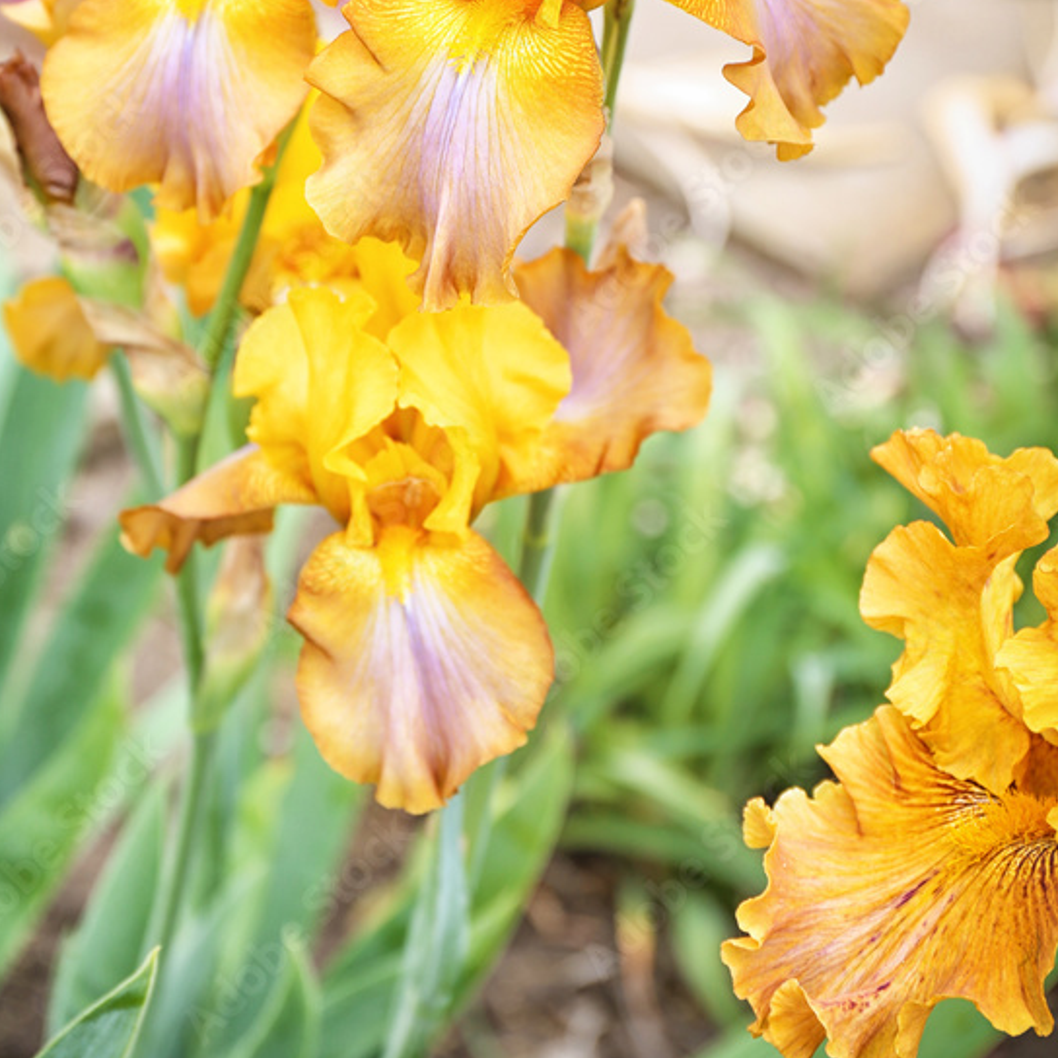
How much greater is the camera distance to the flower stem located at (187, 574) than to the flower cluster located at (473, 35)? about 0.085 metres
How much greater is the camera distance to point (133, 325) than to point (891, 893)? about 0.079 metres
Along the viewing direction, how far away is point (220, 162)? about 0.461 metres
How far away from the viewer does point (378, 699) sit? about 0.455 metres
Work out how far the flower stem located at (187, 574) is from the flower cluster located at (473, 35). about 0.150 metres
Length of the straight line joining point (378, 699) and point (220, 162)? about 0.105 metres
